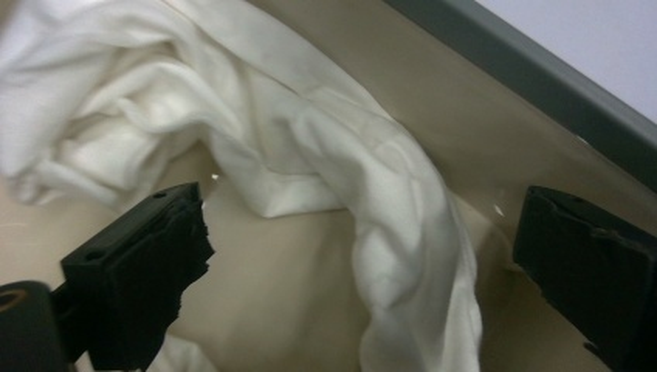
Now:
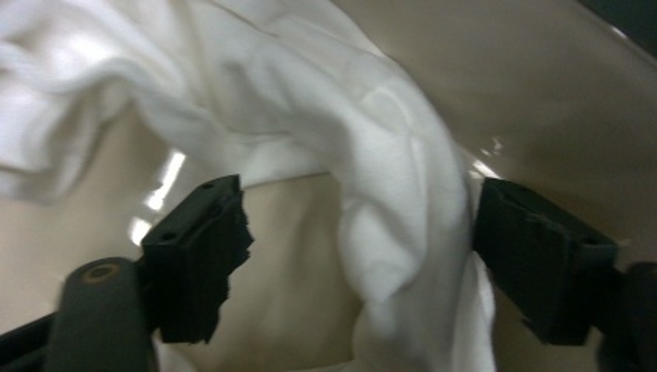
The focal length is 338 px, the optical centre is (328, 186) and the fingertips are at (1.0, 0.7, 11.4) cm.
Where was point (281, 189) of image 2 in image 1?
[306, 220]
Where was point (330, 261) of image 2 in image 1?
[344, 279]
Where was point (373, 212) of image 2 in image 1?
[380, 234]
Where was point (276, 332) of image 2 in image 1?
[290, 339]
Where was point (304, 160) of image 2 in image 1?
[327, 197]
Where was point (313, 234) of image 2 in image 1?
[330, 258]
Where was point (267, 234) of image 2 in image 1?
[291, 257]
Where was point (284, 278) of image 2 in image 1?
[301, 293]
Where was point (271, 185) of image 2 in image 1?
[299, 216]
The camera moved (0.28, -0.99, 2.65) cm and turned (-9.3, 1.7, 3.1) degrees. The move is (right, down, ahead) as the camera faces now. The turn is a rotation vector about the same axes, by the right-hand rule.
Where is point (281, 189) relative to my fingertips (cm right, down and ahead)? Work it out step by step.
In image 1: (306, 220)
Lens distortion: small
Without the rotation = (306, 220) rotated by (9.3, -1.7, -3.1) degrees = (296, 166)
Disparity in y = 166 - 189 = -23 px
Pixels from centre = 166 - 186 = -20 px
Depth = (focal length × move down - pixels from centre × move ahead) / disparity = (338 × (-0.99) - (-20) × 2.65) / (-23) = (-334.62 - (-53)) / (-23) = -281.62 / (-23) = 12.2 cm
Right of the camera = (x - centre x) × depth / focal length = (281 - 328) × 12.2 / 338 = -1.7 cm
Down from the camera = (y - centre y) × depth / focal length = (189 - 186) × 12.2 / 338 = 0.1 cm
Offset = (right, down, depth) - fingertips = (-1.7, 0.1, 12.2) - (1.0, 0.7, 11.4) = (-2.7, -0.6, 0.8) cm
Would the fingertips close on that exact spot? maybe
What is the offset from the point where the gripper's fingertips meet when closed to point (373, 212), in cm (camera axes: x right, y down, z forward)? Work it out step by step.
In image 1: (380, 234)
Lens distortion: small
Without the rotation = (380, 234) rotated by (9.3, -1.7, -3.1) degrees = (370, 176)
Disparity in y = 176 - 212 = -36 px
Pixels from centre = 176 - 186 = -10 px
Depth = (focal length × move down - pixels from centre × move ahead) / disparity = (338 × (-0.99) - (-10) × 2.65) / (-36) = (-334.62 - (-26.5)) / (-36) = -308.12 / (-36) = 8.6 cm
Right of the camera = (x - centre x) × depth / focal length = (373 - 328) × 8.6 / 338 = 1.1 cm
Down from the camera = (y - centre y) × depth / focal length = (212 - 186) × 8.6 / 338 = 0.7 cm
Offset = (right, down, depth) - fingertips = (1.1, 0.7, 8.6) - (1.0, 0.7, 11.4) = (0.1, 0.0, -2.8) cm
Would the fingertips close on that exact spot? maybe
